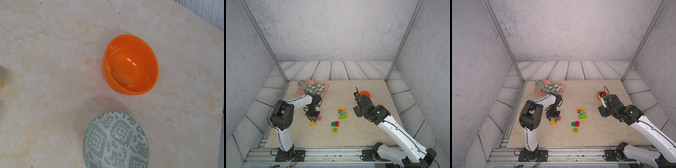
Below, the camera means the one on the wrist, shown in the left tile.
Is the orange bowl located at 131,64 further away from the camera than the patterned bowl located at 116,151? (Y/N)
Answer: Y
depth of the spot at 190,69
Answer: around 510 millimetres
I'd like to know the distance between the orange bowl located at 131,64 and the spot at 190,69.
Answer: around 181 millimetres
